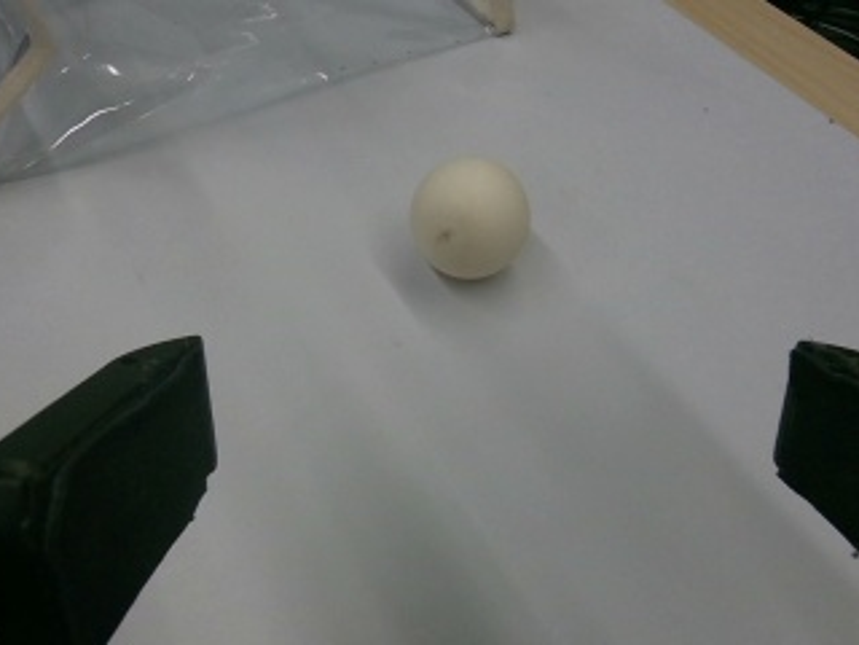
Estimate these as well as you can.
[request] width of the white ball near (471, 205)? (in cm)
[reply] I'd estimate 3.6 centimetres.
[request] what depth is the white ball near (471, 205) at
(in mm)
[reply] The depth is 176 millimetres.
